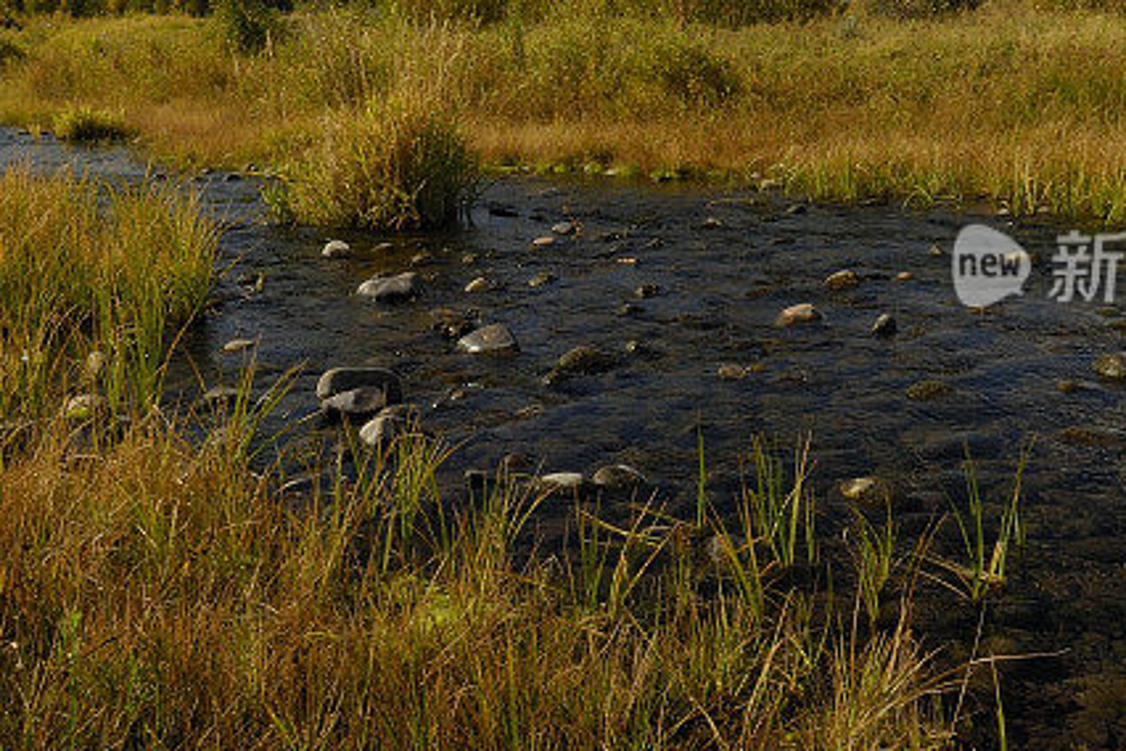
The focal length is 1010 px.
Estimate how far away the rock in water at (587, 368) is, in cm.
534.0
